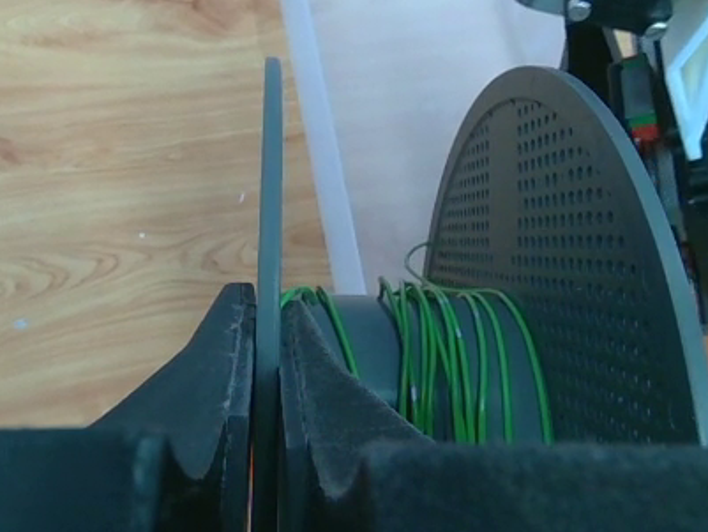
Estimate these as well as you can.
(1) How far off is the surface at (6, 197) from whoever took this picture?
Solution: ~16.6 in
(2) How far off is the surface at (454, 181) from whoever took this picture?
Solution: ~9.5 in
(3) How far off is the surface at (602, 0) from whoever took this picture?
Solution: ~7.6 in
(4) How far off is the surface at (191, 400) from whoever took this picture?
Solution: ~3.6 in
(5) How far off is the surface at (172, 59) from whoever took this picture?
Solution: ~18.6 in
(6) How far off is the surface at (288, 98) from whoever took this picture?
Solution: ~19.1 in
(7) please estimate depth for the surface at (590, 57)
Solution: ~10.1 in
